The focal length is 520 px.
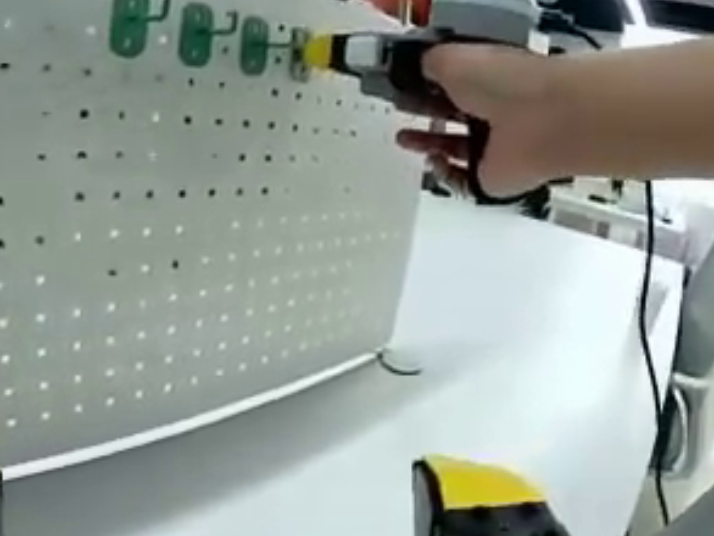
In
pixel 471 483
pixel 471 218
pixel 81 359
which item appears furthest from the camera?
pixel 471 218

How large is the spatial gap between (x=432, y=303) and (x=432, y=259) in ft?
0.953

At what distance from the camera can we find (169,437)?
0.396m

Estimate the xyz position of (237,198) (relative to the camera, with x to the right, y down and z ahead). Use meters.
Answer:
(-0.089, -0.052, 0.377)

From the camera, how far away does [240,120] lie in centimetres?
35.7

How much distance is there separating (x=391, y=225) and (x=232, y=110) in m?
0.255

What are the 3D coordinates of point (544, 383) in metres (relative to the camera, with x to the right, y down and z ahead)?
(0.249, 0.147, 0.626)

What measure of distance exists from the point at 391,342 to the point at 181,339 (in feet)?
1.150

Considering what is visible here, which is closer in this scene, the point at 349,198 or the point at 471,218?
the point at 349,198

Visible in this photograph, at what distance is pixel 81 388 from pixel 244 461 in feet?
0.480

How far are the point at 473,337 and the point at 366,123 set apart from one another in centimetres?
38.6

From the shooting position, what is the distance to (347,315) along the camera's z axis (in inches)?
21.62

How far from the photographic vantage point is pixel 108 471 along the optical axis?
336 mm

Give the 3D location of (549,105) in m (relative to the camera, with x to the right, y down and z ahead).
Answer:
(0.100, -0.076, 0.236)

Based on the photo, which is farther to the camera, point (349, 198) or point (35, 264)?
point (349, 198)

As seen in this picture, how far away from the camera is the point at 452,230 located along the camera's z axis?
4.847ft

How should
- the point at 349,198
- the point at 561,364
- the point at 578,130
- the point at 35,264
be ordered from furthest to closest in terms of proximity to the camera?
the point at 561,364 > the point at 349,198 > the point at 35,264 > the point at 578,130

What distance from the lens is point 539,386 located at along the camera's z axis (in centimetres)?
61.8

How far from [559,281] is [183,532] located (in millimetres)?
1015

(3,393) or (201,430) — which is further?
(201,430)

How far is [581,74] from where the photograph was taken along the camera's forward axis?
0.226m

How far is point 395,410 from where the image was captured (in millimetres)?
517

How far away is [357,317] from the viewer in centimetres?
56.6
